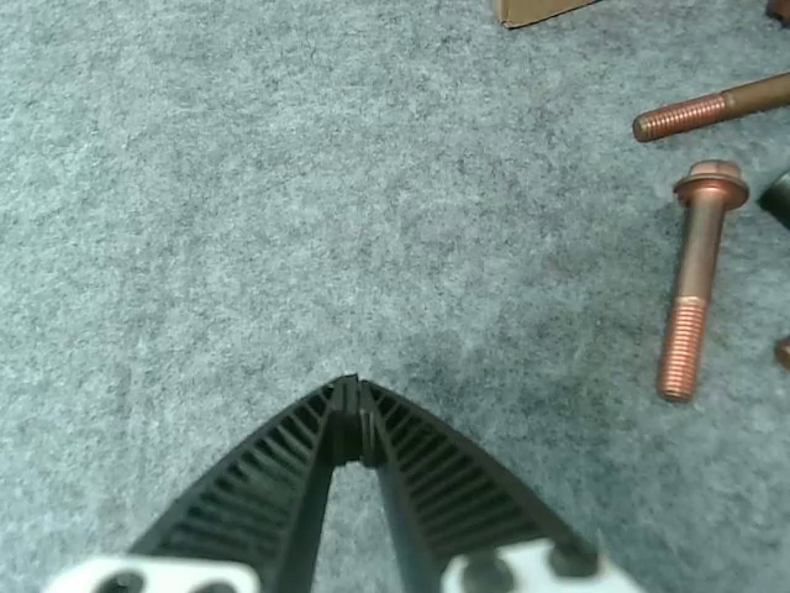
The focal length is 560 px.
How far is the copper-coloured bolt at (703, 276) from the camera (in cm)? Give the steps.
Actual size ~ 7.0 cm
Edge pixels: (694, 390), (713, 161)
Apparent size = sqrt((713 - 694)**2 + (390 - 161)**2) = 230 px
Depth = focal length * actual size / apparent size = 560 * 7.0 / 230 = 17.0 cm
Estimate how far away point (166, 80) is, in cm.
22.9
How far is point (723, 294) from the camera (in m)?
0.17
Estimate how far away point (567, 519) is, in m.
0.15
